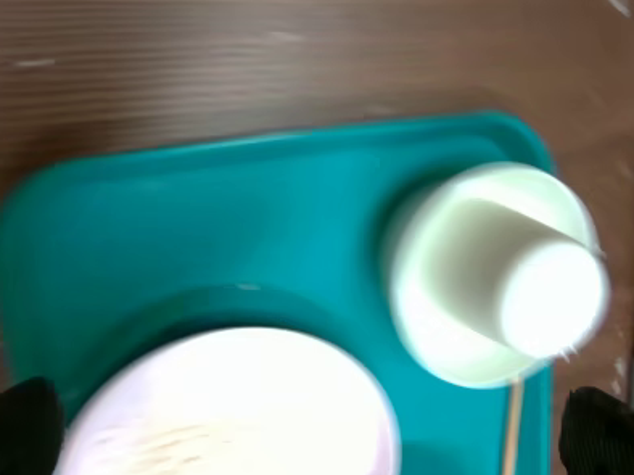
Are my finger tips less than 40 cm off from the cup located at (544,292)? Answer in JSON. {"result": true}
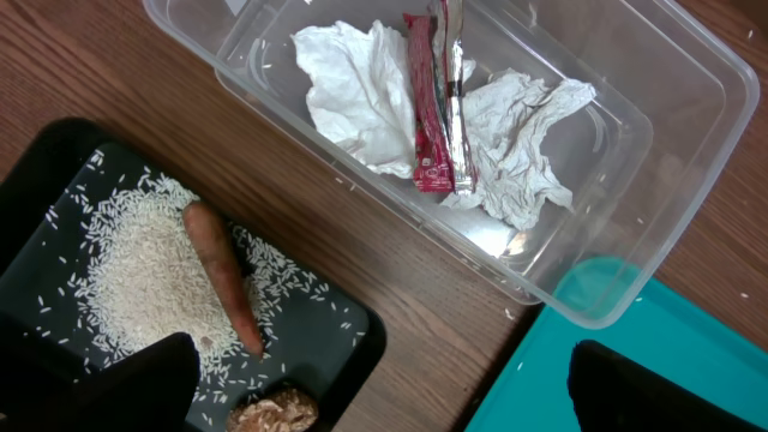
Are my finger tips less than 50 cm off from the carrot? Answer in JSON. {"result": true}
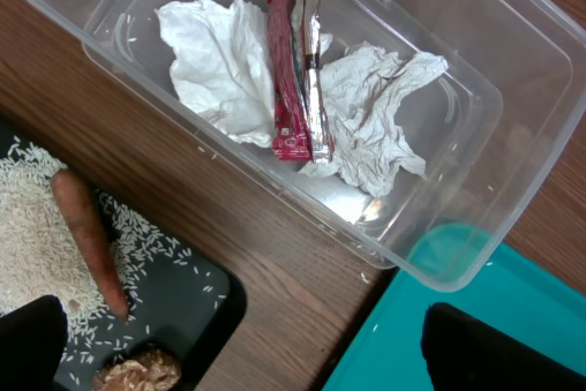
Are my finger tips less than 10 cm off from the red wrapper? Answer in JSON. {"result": false}
